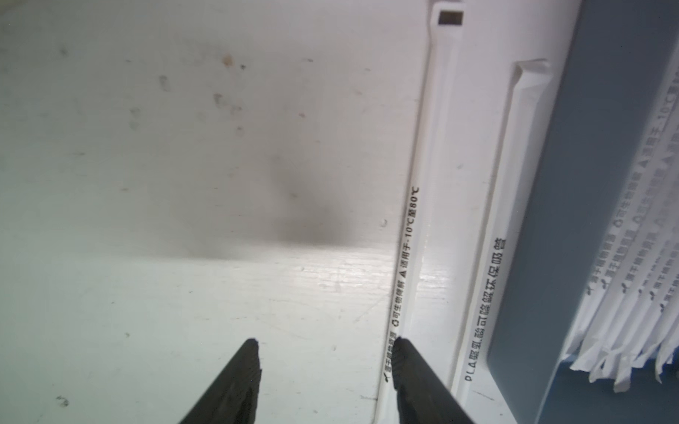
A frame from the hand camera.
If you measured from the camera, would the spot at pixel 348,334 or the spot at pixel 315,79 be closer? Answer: It looks like the spot at pixel 315,79 is nearer.
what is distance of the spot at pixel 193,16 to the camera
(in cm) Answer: Somewhere near 9.6 centimeters.
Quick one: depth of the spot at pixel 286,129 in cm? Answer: 11.1 centimeters.
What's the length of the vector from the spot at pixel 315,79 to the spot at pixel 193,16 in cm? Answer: I get 5.1 centimeters.
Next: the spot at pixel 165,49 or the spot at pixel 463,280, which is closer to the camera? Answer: The spot at pixel 165,49 is the nearer one.
